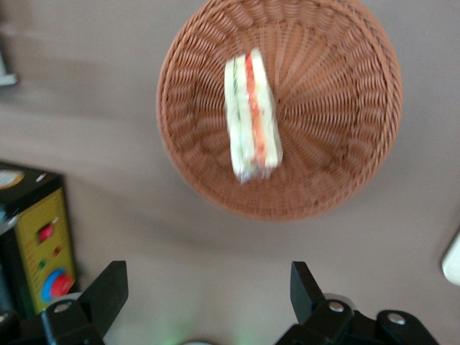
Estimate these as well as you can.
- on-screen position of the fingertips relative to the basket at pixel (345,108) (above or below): Below.
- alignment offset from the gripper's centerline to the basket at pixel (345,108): 16 cm right and 11 cm up.
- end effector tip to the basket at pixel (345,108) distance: 29 cm.
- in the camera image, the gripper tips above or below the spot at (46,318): Above.
